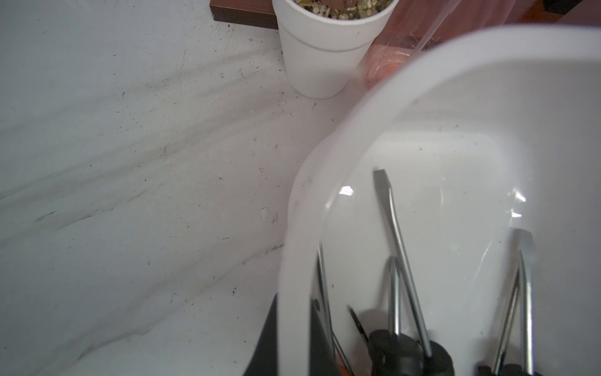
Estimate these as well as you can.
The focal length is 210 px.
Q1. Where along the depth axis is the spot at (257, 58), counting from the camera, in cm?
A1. 23.2 cm.

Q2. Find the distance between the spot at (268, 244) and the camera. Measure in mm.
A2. 182 mm.

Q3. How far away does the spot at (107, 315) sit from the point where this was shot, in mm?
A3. 162 mm.

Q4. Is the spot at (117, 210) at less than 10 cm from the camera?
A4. No.

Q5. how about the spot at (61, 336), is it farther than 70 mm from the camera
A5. Yes.

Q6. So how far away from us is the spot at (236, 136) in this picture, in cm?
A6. 20.7 cm.

